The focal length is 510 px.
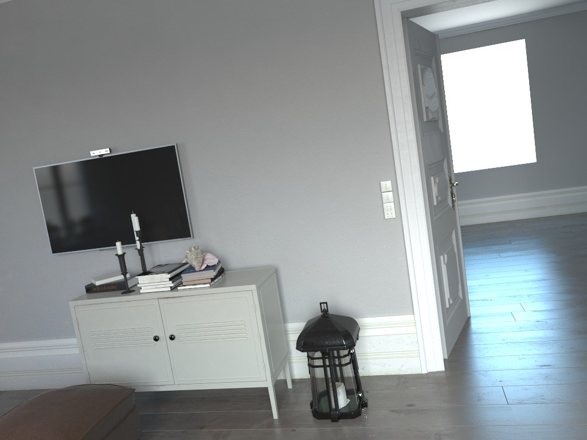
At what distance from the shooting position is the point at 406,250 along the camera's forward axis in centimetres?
297

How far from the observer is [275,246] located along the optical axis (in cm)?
315

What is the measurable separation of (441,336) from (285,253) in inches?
43.1

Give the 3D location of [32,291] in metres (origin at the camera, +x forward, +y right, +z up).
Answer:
(3.62, -1.86, -0.53)

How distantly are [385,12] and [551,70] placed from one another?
16.6 ft

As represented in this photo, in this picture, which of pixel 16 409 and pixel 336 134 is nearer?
pixel 16 409

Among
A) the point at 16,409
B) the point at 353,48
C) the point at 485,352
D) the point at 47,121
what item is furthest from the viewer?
the point at 47,121

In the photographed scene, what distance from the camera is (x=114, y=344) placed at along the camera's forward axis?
9.57 ft

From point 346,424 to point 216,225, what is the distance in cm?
140

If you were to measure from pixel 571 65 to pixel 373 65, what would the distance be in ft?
17.0

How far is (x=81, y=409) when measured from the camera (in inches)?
88.2

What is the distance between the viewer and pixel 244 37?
9.82 ft

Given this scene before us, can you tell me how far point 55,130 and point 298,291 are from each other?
1933 millimetres

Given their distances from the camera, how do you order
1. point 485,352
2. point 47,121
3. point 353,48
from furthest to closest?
point 47,121 > point 485,352 > point 353,48

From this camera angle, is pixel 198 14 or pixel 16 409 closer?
pixel 16 409

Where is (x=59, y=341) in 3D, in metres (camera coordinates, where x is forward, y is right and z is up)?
(3.62, -1.67, -0.89)

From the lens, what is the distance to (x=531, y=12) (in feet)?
21.9

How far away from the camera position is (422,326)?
299 cm

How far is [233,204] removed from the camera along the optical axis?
3170 mm

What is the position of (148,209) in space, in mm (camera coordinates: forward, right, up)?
(3269, -934, 43)

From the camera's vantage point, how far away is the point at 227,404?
9.89ft

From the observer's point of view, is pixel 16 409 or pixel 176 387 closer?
pixel 16 409

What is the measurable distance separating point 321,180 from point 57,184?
1783 millimetres
